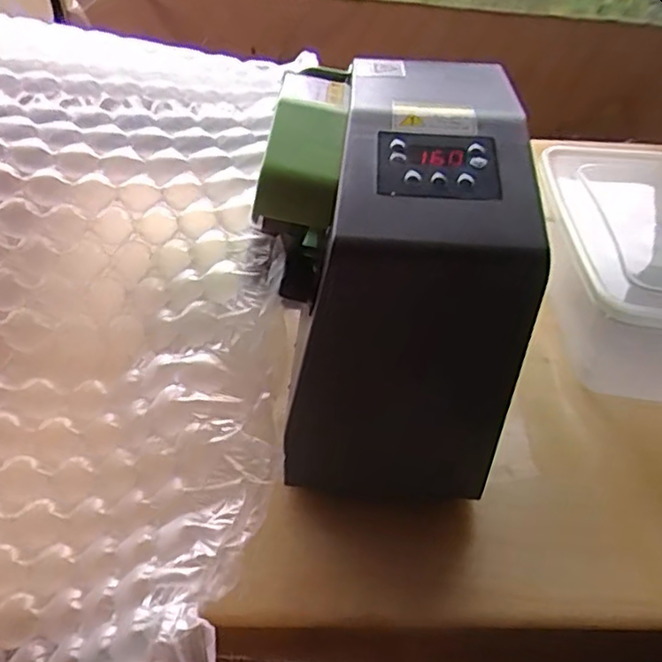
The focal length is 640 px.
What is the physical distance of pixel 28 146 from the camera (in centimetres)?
52.8

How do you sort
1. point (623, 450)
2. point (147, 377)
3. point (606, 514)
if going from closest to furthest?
point (147, 377) < point (606, 514) < point (623, 450)

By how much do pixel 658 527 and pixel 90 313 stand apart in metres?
0.505

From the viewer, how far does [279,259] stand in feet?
1.478

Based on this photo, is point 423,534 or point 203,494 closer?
point 203,494

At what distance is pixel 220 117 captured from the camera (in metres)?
0.588

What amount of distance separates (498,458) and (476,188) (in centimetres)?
27.5

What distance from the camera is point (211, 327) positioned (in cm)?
45.5

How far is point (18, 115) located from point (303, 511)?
41.3 centimetres

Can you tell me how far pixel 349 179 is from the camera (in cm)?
43.5

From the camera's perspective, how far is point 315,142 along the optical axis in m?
0.451

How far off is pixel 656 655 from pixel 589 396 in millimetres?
252

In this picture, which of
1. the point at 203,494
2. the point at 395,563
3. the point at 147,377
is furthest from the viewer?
the point at 395,563

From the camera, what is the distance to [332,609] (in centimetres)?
47.6

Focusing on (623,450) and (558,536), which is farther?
(623,450)

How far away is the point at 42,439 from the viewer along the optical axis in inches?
17.85

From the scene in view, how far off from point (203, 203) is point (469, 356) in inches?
9.36

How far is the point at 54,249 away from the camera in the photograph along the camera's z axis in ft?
1.652

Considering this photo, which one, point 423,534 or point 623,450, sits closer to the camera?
point 423,534

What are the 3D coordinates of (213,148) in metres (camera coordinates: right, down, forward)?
(-0.099, -0.154, 0.543)

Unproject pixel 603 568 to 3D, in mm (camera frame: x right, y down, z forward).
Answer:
(218, 190, 516)

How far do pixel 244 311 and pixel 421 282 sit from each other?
0.124m

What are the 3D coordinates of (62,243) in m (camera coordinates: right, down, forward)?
(-0.211, -0.068, 0.505)
